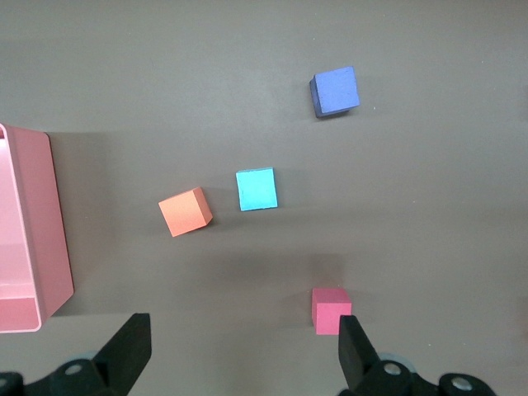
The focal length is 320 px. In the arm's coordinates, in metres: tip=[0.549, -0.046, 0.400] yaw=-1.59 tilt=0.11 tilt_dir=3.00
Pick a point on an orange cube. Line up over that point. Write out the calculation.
Orange cube: at (186, 210)
Going straight down, the gripper lands at: (262, 199)
Error right in the picture ≈ -0.121 m
Error up in the picture ≈ -0.015 m
Picture right, in the arm's axes = (cos(yaw), sin(yaw)) = (cos(-1.59), sin(-1.59)) = (-0.019, -1.000)
Picture up, in the arm's axes = (-sin(yaw), cos(yaw)) = (1.000, -0.019)
Move = error right · picture right + error up · picture up = -0.121 · (-0.019, -1.000) + (-0.015) · (1.000, -0.019) = (-0.013, 0.121) m
New position = tip + move = (0.549, -0.046) + (-0.013, 0.121) = (0.536, 0.075) m
Length of the move = √((-0.013)² + 0.121²) = 0.122 m
Lined up already (within 0.02 m)? 0.122 ≥ 0.02, so no
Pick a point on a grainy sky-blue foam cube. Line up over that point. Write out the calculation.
Grainy sky-blue foam cube: at (257, 193)
Going straight down, the gripper lands at: (262, 199)
Error right in the picture ≈ -0.007 m
Error up in the picture ≈ 0.009 m
Picture right, in the arm's axes = (cos(yaw), sin(yaw)) = (cos(-1.59), sin(-1.59)) = (-0.019, -1.000)
Picture up, in the arm's axes = (-sin(yaw), cos(yaw)) = (1.000, -0.019)
Move = error right · picture right + error up · picture up = -0.007 · (-0.019, -1.000) + 0.009 · (1.000, -0.019) = (0.009, 0.007) m
New position = tip + move = (0.549, -0.046) + (0.009, 0.007) = (0.558, -0.039) m
Length of the move = √(0.009² + 0.007²) = 0.011 m
Lined up already (within 0.02 m)? 0.011 < 0.02, so yes
